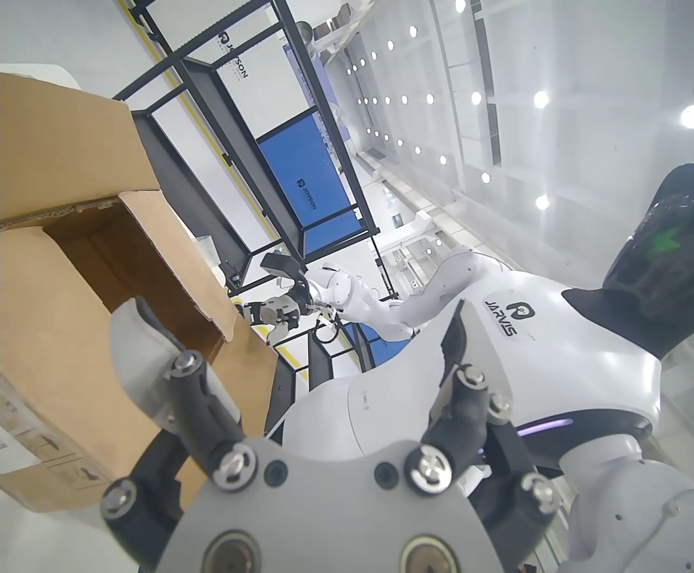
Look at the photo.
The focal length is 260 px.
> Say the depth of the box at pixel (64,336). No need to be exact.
19 cm.
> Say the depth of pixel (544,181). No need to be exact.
402 cm.
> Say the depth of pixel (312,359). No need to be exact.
169 cm.
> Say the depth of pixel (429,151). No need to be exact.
584 cm.
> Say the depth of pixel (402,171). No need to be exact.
665 cm.
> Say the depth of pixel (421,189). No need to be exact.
643 cm.
